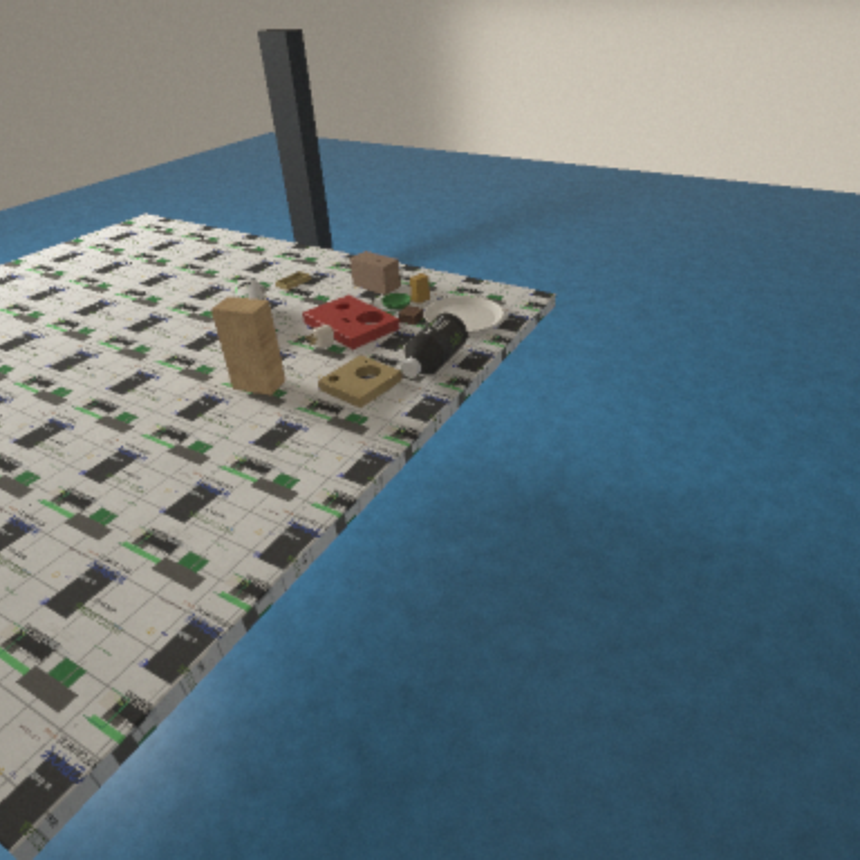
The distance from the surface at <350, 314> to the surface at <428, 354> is 26.1 cm.
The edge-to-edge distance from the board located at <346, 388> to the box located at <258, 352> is 6.8 cm.
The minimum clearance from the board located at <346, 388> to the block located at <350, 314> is 5.5 cm.
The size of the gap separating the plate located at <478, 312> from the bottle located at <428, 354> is 3.6 cm.
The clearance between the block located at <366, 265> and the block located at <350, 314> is 7.4 cm.
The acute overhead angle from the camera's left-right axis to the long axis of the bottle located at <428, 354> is 62°.
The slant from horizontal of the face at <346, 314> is 1°.
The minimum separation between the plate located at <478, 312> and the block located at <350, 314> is 5.0 cm.
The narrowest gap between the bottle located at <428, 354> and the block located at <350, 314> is 9.1 cm.
